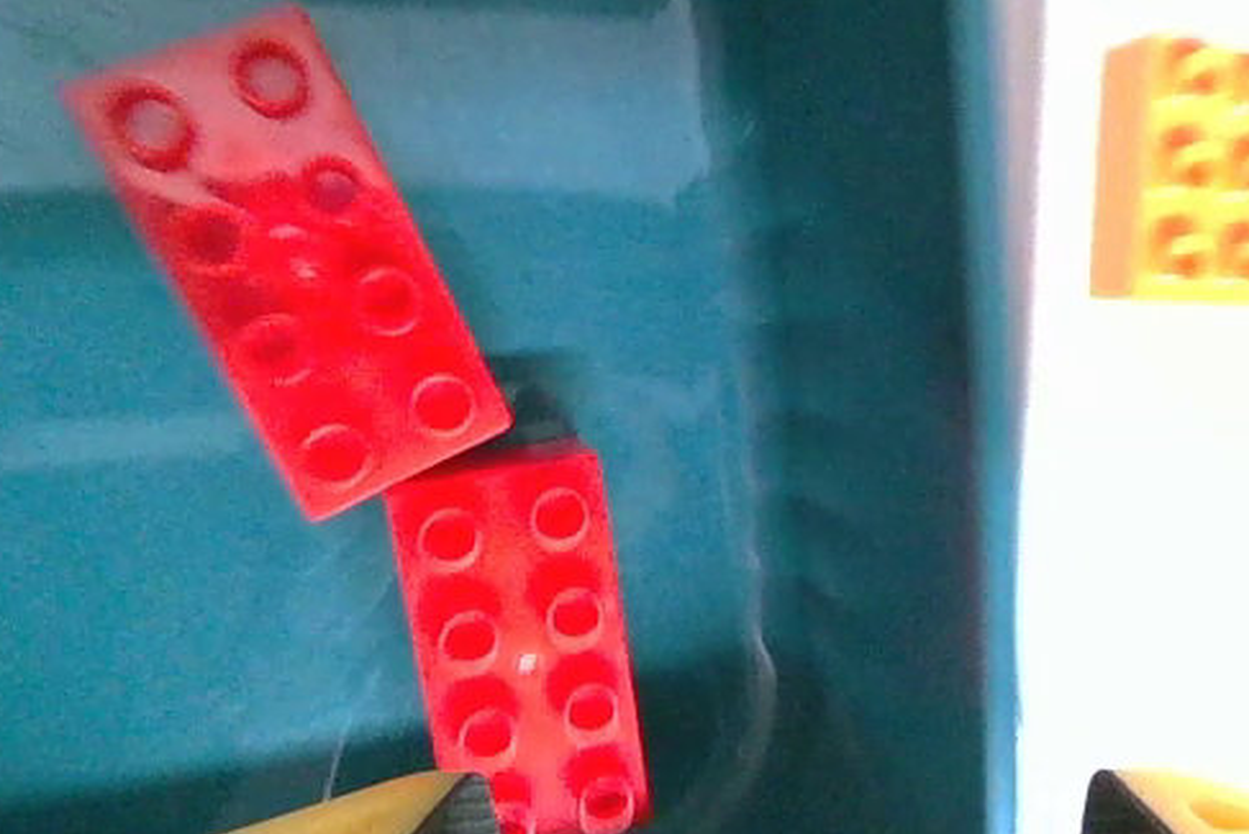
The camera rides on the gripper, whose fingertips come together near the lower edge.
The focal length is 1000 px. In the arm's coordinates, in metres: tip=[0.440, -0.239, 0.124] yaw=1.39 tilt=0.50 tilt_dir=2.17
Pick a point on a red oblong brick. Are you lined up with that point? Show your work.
Red oblong brick: pixel (288, 257)
Spot straight below the gripper: (624, 625)
Error right in the picture ≈ -0.046 m
Error up in the picture ≈ 0.057 m
Picture right, in the arm's axes = (cos(yaw), sin(yaw)) = (cos(1.39), sin(1.39)) = (0.180, 0.984)
Picture up, in the arm's axes = (-sin(yaw), cos(yaw)) = (-0.984, 0.180)
Move = error right × picture right + error up × picture up = -0.046 × (0.180, 0.984) + 0.057 × (-0.984, 0.180) = (-0.064, -0.035) m
Goal = tip + move = (0.440, -0.239) + (-0.064, -0.035) = (0.376, -0.274) m
Length of the move = √((-0.064)² + (-0.035)²) = 0.073 m
Lined up (within 0.02 m)? 0.073 ≥ 0.02, so no
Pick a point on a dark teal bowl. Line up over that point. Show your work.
Dark teal bowl: pixel (891, 347)
Spot straight below the gripper: (624, 625)
Error right in the picture ≈ 0.032 m
Error up in the picture ≈ 0.043 m
Picture right, in the arm's axes = (cos(yaw), sin(yaw)) = (cos(1.39), sin(1.39)) = (0.180, 0.984)
Picture up, in the arm's axes = (-sin(yaw), cos(yaw)) = (-0.984, 0.180)
Move = error right × picture right + error up × picture up = 0.032 × (0.180, 0.984) + 0.043 × (-0.984, 0.180) = (-0.037, 0.039) m
Goal = tip + move = (0.440, -0.239) + (-0.037, 0.039) = (0.403, -0.200) m
Length of the move = √((-0.037)² + 0.039²) = 0.054 m
Lined up before moving (within 0.02 m)? 0.054 ≥ 0.02, so no
